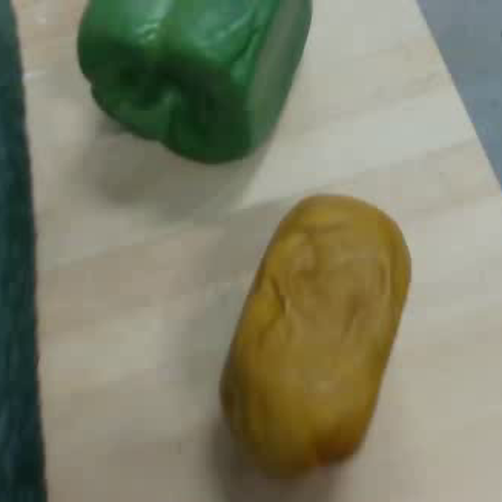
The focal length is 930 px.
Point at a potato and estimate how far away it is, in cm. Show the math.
Position in the image: (318, 326)
Opposite edges: (274, 475), (353, 198)
Span in the image = √((353 − 274)² + (475 − 198)²) = 288 px
Physical span ≈ 9.0 cm
Distance from the camera = focal length × physical span ÷ span in the image = 930 × 9.0 ÷ 288 = 29.1 cm
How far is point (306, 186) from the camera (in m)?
0.347
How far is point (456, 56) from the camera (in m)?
1.024
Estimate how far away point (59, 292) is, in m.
0.337
